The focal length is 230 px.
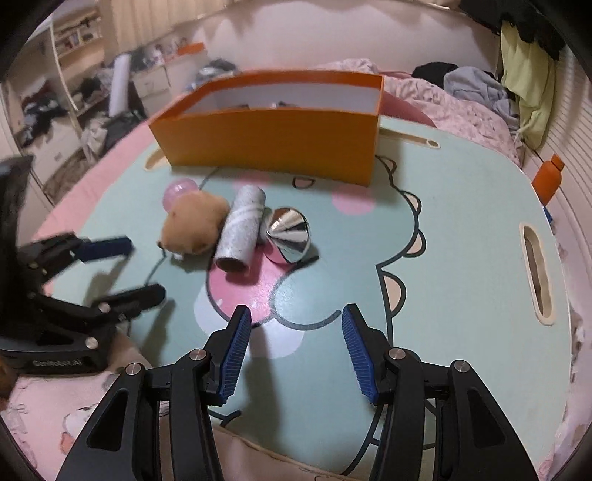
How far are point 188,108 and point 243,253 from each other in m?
0.236

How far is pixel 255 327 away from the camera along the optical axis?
124 mm

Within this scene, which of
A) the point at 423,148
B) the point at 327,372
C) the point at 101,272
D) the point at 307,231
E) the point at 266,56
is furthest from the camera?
the point at 266,56

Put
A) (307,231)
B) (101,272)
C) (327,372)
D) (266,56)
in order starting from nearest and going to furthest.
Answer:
(327,372)
(307,231)
(101,272)
(266,56)

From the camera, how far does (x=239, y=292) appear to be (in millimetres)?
137

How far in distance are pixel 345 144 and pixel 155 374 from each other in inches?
6.75

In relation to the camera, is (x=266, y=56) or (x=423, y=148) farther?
(x=266, y=56)

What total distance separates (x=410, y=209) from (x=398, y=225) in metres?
0.021

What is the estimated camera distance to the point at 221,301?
135 millimetres

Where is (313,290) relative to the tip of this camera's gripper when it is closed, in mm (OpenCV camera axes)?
(9, -13, 4)

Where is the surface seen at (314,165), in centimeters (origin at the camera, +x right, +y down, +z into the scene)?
(1.4, -6.8, 17.3)

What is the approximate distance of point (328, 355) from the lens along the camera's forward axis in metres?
0.111

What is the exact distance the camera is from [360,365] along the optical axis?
0.080 metres

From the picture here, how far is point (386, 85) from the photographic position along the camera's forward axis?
0.616 m

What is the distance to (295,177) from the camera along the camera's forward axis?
190 millimetres

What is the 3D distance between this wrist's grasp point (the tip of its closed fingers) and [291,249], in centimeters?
3.8

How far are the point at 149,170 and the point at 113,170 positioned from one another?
60.6 centimetres

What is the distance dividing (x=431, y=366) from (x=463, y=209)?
148 millimetres

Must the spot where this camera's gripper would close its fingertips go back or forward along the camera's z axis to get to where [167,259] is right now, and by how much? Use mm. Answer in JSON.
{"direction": "forward", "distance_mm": 30}

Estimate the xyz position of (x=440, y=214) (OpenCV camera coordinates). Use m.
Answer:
(0.114, -0.029, 0.153)

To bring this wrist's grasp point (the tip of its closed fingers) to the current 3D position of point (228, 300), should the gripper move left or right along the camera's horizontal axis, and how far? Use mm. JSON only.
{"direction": "left", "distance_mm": 43}

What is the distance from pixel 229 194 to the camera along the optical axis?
19.0 centimetres

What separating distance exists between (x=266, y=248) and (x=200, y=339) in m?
0.073

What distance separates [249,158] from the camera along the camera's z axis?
191 millimetres

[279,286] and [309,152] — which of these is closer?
[279,286]

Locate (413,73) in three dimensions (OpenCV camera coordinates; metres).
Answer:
(0.592, -0.903, 0.771)

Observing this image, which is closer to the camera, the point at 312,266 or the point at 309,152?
the point at 312,266
